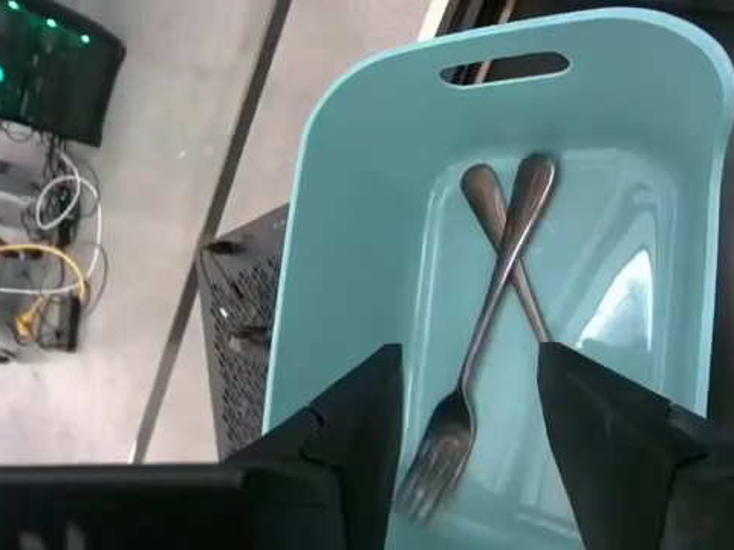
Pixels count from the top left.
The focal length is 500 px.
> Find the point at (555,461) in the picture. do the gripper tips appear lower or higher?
higher
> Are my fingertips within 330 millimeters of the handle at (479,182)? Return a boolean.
true
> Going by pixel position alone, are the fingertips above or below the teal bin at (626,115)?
below
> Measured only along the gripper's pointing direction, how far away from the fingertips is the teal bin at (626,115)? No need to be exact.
9 centimeters
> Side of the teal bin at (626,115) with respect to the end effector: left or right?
right
